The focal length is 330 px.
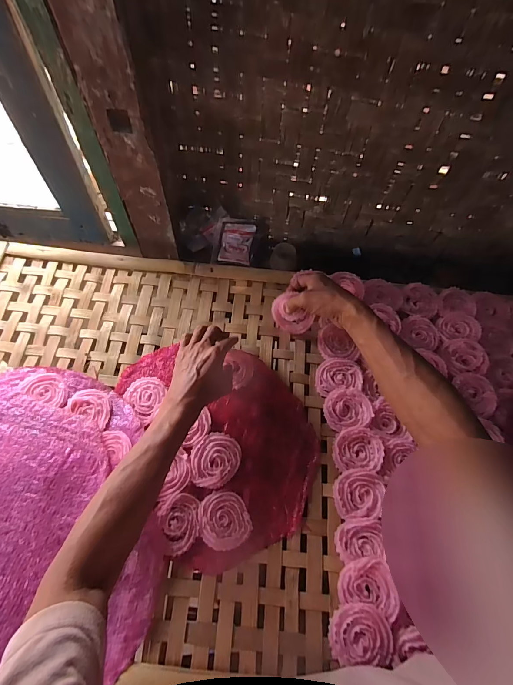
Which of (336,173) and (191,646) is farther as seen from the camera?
(336,173)

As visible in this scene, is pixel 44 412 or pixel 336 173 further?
pixel 336 173

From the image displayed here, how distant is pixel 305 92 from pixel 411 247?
16.58 inches

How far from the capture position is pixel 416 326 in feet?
1.994

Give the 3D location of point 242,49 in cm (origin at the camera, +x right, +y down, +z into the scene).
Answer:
(-2.1, -42.8, 48.7)

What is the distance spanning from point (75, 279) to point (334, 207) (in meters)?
0.535

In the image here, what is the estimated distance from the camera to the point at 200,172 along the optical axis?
2.217ft

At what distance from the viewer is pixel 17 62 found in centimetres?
44.9

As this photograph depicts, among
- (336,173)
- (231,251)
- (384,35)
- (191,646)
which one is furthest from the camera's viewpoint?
(231,251)

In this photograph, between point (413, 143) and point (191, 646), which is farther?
point (413, 143)

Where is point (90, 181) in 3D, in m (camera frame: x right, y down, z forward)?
(-0.311, -0.301, 0.623)

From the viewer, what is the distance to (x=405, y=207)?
27.12 inches

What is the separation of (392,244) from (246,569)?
0.710 metres

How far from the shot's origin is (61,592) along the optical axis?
0.294m

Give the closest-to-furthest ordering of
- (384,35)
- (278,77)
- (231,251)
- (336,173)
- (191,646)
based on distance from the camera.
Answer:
(191,646) < (384,35) < (278,77) < (336,173) < (231,251)

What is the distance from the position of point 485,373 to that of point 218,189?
611 millimetres

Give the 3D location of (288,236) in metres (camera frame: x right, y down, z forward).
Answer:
(0.077, -0.251, 0.796)

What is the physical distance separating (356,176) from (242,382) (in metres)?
0.447

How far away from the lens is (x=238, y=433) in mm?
519

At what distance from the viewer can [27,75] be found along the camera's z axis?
463 millimetres

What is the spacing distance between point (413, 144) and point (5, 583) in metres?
0.856

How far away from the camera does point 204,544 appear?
45.0 centimetres

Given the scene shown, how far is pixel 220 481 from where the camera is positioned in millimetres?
481
